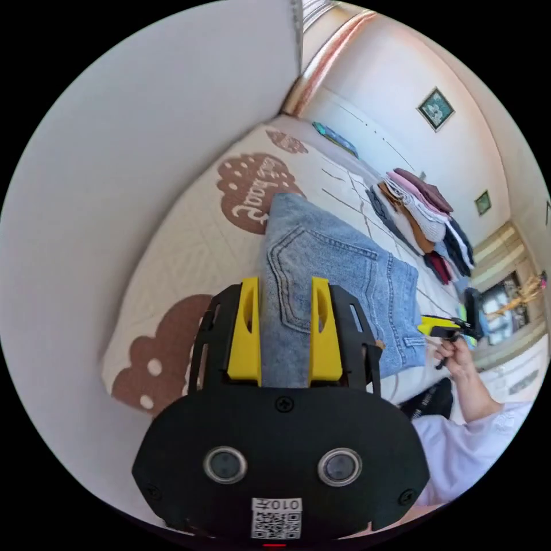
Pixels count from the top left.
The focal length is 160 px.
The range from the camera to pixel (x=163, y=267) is 7.0 in.
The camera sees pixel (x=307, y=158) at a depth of 22.7 in.
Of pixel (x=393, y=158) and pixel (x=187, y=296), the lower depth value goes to pixel (x=187, y=296).
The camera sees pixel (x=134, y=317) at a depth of 5.5 in.
